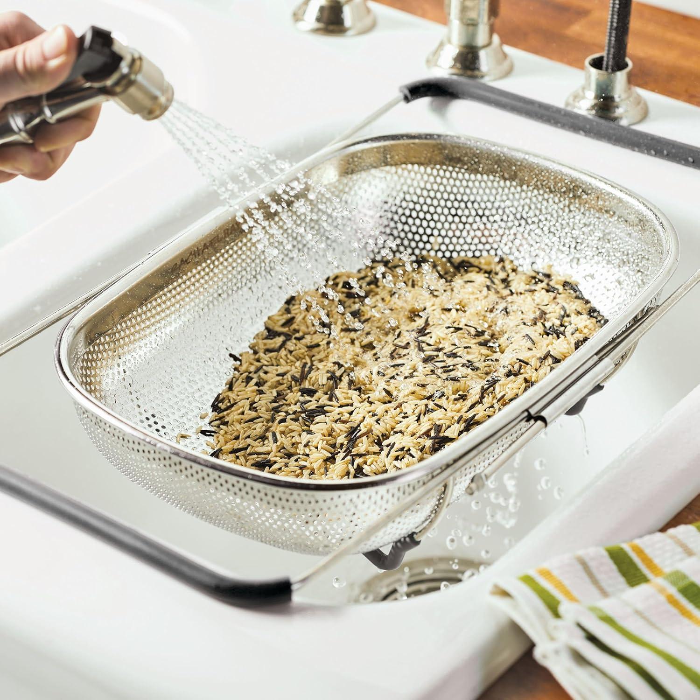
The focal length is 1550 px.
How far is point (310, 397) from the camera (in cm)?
91.7
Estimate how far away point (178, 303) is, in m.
0.949
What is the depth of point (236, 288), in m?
0.986
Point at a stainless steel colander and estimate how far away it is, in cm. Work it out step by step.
Position in the image: (237, 285)
Opposite edges: (90, 432), (645, 201)
Size in pixels = sqrt((645 - 90)^2 + (432 - 201)^2) = 601 px
Physical size ≈ 36.7 cm
Distance from the camera = focal length * physical size / size in pixels = 1550 * 36.7 / 601 = 94.7 cm
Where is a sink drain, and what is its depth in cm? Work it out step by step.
Position in the image: (415, 579)
Opposite edges: (355, 597), (477, 563)
Size in pixels = sqrt((477 - 355)^2 + (597 - 563)^2) = 127 px
Physical size ≈ 8.0 cm
Distance from the camera = focal length * physical size / size in pixels = 1550 * 8.0 / 127 = 97.6 cm
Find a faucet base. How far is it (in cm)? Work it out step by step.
Position in the image: (472, 60)
Opposite edges: (428, 57), (512, 62)
Size in pixels = sqrt((512 - 428)^2 + (62 - 57)^2) = 84 px
Physical size ≈ 6.0 cm
Distance from the camera = focal length * physical size / size in pixels = 1550 * 6.0 / 84 = 110.7 cm
